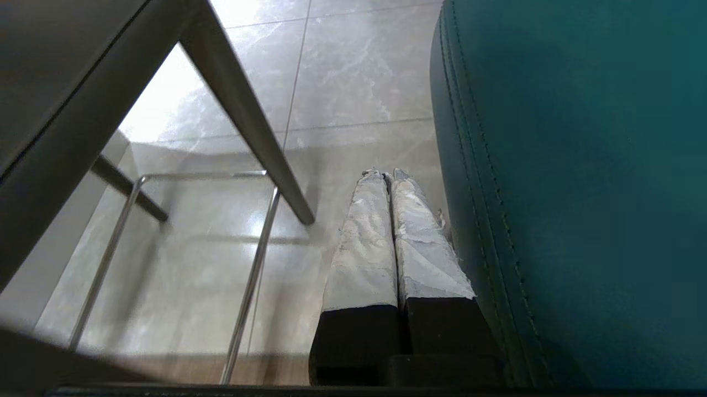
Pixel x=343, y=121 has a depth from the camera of 1.033 m.
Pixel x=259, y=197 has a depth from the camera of 0.904 m.
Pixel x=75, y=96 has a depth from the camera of 0.292 m.
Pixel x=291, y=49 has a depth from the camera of 1.240 m.
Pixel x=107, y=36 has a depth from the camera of 0.324 m.
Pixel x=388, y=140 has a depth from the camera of 0.977 m.
